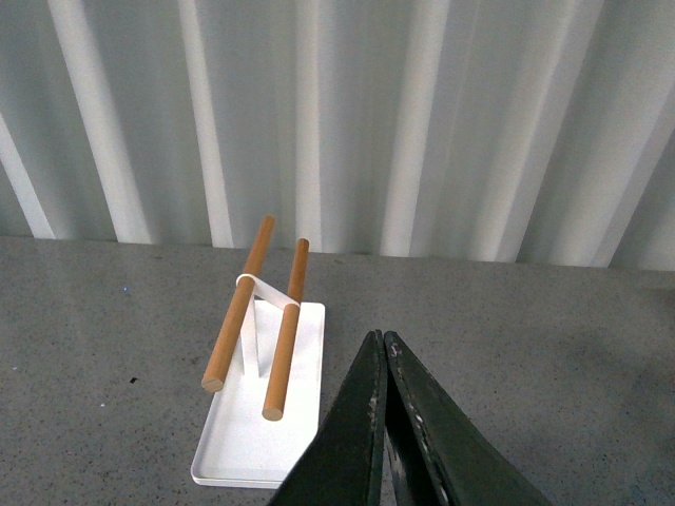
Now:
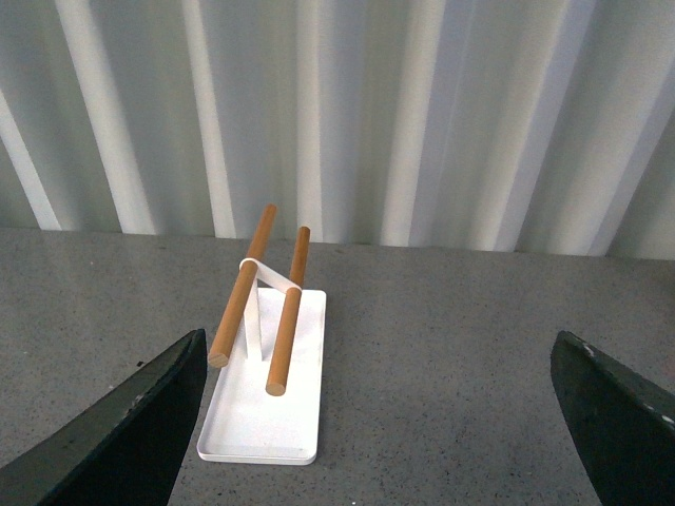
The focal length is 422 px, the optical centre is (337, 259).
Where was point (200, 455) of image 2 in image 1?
[194, 479]
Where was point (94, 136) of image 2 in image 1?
[89, 144]
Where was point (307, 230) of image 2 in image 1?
[306, 242]
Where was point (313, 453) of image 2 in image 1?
hidden
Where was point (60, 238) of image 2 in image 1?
[54, 247]
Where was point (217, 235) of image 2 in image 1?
[214, 245]
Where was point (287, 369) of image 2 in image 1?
[285, 392]
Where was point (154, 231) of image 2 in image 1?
[150, 240]
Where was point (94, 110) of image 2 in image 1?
[89, 117]
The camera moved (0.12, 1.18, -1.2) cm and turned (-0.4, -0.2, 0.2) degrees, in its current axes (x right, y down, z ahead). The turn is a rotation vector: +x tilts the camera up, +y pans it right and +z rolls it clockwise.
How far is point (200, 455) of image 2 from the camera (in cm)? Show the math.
In image 1: (194, 479)
Lens distortion: small
Corrected for the turn = (194, 479) rotated by (0.4, 0.2, -0.2) degrees = (197, 476)
Parallax in y = 476 - 455 = 21 px
Pixels from centre = 476 - 259 = 217 px
Depth = (focal length * move down - pixels from centre * move ahead) / parallax = (422 * 1.18 - 217 * (-1.2)) / 21 = (497.96 - (-260.4)) / 21 = 758.36 / 21 = 36.1 cm
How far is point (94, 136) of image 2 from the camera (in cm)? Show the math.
In image 1: (89, 144)
Lens distortion: small
Corrected for the turn = (89, 144) rotated by (0.4, 0.2, -0.2) degrees = (90, 142)
Parallax in y = 142 - 136 = 6 px, too small to triangulate
Depth ≈ 63.1 cm
